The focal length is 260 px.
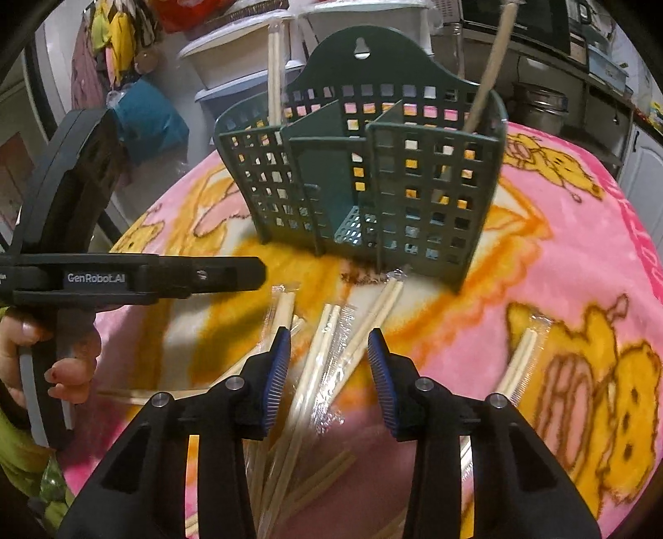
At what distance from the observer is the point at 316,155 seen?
0.493ft

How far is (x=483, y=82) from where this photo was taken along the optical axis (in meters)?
0.093

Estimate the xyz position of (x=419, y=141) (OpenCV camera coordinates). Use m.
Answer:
(0.041, -0.059, 0.098)

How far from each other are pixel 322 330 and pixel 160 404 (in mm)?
94

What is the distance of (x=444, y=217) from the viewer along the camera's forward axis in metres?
0.126

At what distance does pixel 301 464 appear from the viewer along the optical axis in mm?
106

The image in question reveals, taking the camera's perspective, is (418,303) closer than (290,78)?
Yes

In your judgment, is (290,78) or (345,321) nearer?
(345,321)

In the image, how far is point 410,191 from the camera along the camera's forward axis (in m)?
0.129

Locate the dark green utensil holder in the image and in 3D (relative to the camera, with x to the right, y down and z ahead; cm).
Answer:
(414, 178), at (4.2, -4.6, 11.5)

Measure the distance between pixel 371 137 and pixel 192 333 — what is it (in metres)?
0.180

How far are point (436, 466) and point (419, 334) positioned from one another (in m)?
0.105

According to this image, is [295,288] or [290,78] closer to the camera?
[295,288]

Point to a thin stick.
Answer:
(489, 78)

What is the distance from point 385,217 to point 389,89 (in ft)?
0.307

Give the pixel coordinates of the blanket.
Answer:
(560, 232)

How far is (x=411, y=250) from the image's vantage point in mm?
159

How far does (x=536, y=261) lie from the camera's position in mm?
148

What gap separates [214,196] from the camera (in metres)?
0.310

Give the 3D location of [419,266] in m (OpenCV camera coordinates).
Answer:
(0.060, -0.004, 0.163)
